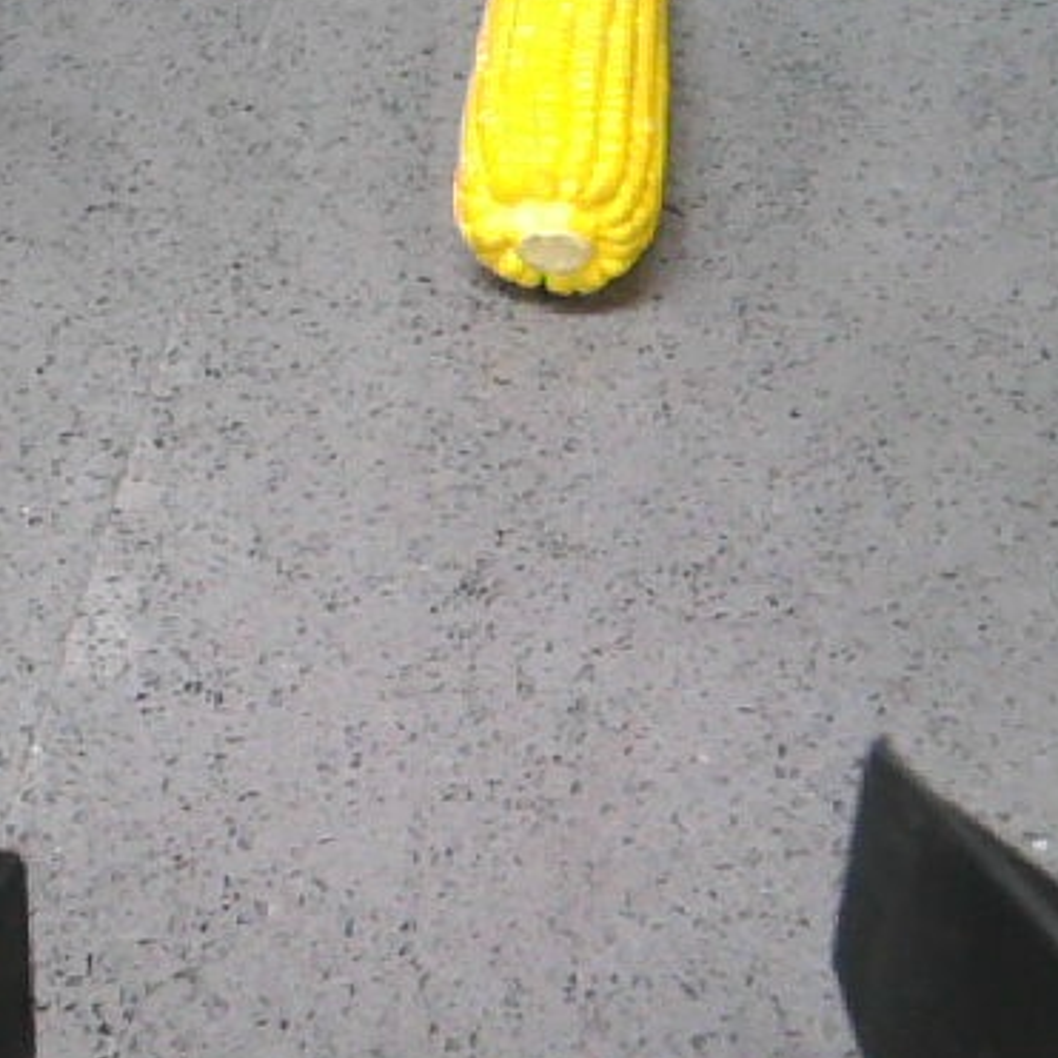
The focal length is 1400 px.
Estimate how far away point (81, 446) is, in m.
0.331
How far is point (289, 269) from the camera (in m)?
0.366
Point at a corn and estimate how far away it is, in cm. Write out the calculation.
Position in the image: (563, 152)
Opposite edges: (474, 64), (667, 88)
Span in pixels = √((667 - 474)² + (88 - 64)²) = 194 px
Actual span ≈ 4.9 cm
Distance from the camera = focal length × actual span / span in pixels = 1400 × 4.9 / 194 = 35.4 cm
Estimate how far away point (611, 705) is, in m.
0.293
